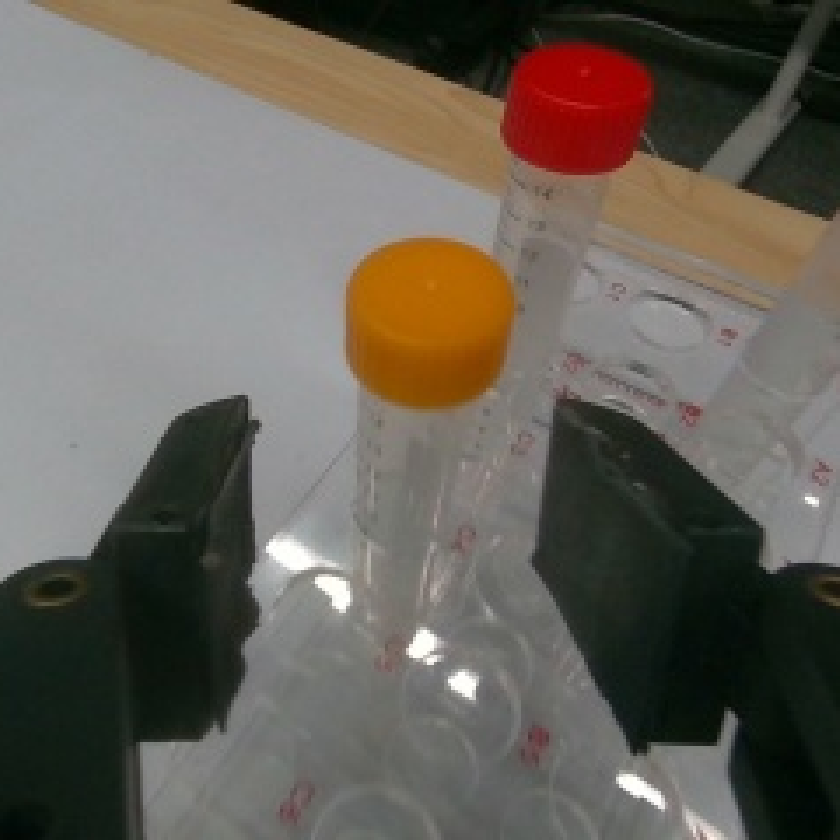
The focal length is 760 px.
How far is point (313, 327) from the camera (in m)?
0.257
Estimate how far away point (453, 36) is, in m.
1.471
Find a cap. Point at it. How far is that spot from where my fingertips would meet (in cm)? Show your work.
Where the fingertips would meet: pixel (384, 463), depth ≈ 11.2 cm
Cap: pixel (432, 299), depth ≈ 9.1 cm
Forward = object depth - fingertip depth = 9.1 - 11.2 = -2.1 cm
Right of the fingertips ≈ 0.4 cm
Down from the fingertips ≈ -2.1 cm
Total distance = sqrt(forward^2 + right^2 + down^2) = sqrt((-2.1)^2 + 0.4^2 + (-2.1)^2) = 3.0 cm
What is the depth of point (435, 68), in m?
1.535
